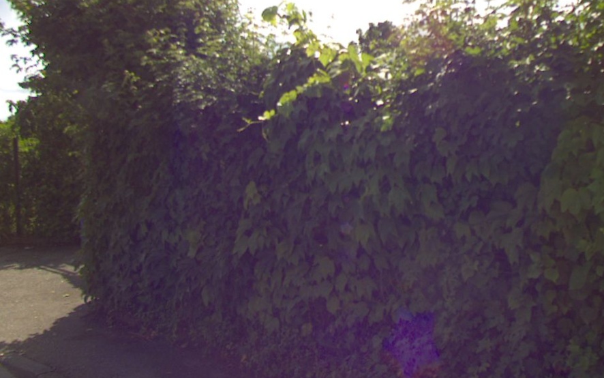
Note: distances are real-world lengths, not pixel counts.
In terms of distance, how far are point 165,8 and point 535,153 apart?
3697 millimetres

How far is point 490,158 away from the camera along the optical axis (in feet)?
9.57

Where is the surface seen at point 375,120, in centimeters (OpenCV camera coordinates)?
(39, -35, 357)

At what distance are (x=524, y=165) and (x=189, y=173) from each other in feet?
9.48

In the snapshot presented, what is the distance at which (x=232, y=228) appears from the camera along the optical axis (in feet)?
15.6

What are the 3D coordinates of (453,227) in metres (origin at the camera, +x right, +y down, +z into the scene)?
(0.76, 0.19, 3.36)

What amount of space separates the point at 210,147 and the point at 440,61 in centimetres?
198

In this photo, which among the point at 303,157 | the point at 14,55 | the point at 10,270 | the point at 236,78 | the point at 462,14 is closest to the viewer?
the point at 462,14

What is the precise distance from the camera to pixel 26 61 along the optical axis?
6074 millimetres

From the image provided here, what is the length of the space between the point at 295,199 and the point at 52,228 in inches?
345

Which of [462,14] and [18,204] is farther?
[18,204]

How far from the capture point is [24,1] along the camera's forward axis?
581 cm

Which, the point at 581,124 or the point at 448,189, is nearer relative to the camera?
the point at 581,124

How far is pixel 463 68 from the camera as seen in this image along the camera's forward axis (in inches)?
111

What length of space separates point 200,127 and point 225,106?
0.81 feet

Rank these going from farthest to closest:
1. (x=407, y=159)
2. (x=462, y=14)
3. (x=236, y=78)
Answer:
(x=236, y=78)
(x=407, y=159)
(x=462, y=14)

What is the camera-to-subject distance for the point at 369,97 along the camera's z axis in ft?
12.6

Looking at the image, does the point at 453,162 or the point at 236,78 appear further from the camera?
the point at 236,78

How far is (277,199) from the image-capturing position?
4.14m

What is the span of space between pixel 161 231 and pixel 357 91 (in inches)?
90.2

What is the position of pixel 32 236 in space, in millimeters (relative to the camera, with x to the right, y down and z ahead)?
(-4643, 778, 12099)

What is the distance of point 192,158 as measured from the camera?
5.01 m

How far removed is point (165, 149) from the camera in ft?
17.2
